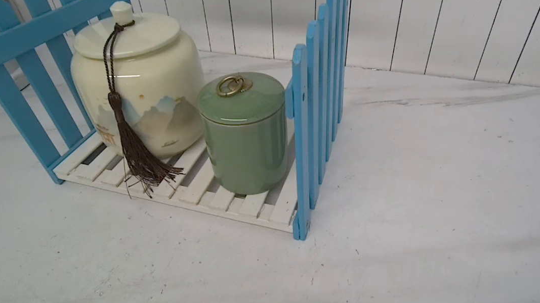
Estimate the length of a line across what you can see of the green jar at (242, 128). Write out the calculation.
True span ~ 11.0 cm
Opposite edges: (240, 73), (246, 194)
Span in pixels = sqrt((246 - 240)**2 + (194 - 73)**2) = 121 px
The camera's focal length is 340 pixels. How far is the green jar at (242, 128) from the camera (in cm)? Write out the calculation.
Distance from the camera = focal length * true span / span in pixels = 340 * 11.0 / 121 = 30.9 cm
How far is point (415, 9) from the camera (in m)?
0.519
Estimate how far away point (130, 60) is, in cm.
30.7
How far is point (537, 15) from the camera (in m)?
0.478
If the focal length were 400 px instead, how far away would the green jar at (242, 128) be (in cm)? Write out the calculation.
Distance from the camera = focal length * true span / span in pixels = 400 * 11.0 / 121 = 36.4 cm
